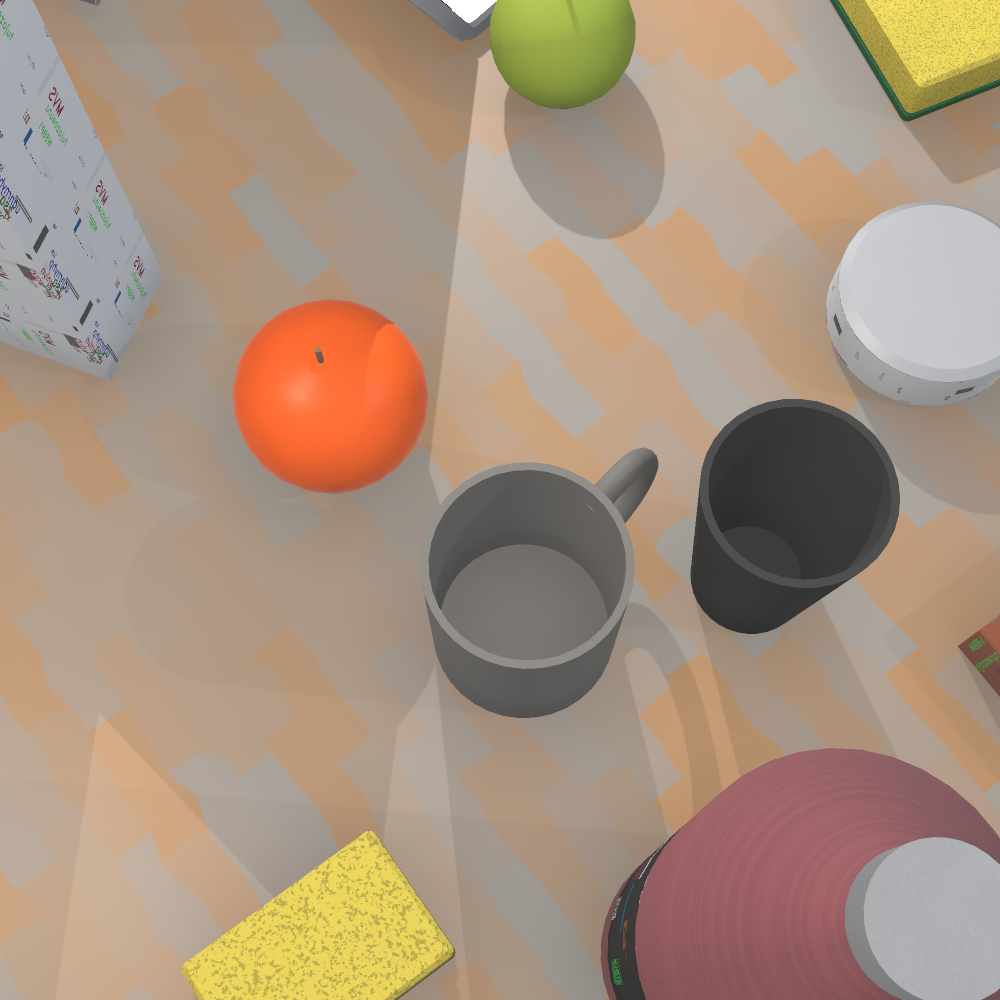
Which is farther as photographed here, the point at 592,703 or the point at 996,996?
the point at 592,703

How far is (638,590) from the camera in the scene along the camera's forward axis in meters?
0.613

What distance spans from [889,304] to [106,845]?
15.31 inches

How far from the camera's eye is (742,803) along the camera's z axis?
1.134 ft

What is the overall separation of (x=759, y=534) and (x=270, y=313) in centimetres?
23.6

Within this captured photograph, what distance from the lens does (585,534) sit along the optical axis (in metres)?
0.571

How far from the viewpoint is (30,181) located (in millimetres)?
514

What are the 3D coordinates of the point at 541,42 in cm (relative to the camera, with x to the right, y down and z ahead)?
(1.8, -19.9, 63.6)

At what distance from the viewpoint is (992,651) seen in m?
0.578

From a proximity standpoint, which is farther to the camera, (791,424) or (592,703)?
(592,703)

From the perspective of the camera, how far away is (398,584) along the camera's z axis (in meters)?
0.614

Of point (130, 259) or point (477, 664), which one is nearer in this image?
point (477, 664)

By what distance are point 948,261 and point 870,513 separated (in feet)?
0.501

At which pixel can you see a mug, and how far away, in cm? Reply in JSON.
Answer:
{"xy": [532, 581], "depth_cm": 61.0}

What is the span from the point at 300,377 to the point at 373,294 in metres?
0.104

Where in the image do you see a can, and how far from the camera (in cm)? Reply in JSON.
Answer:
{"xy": [920, 304], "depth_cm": 61.5}

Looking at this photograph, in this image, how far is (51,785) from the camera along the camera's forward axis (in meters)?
0.587

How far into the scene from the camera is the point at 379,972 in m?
0.539

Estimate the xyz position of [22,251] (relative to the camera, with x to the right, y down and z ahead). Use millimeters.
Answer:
(-173, -90, 531)
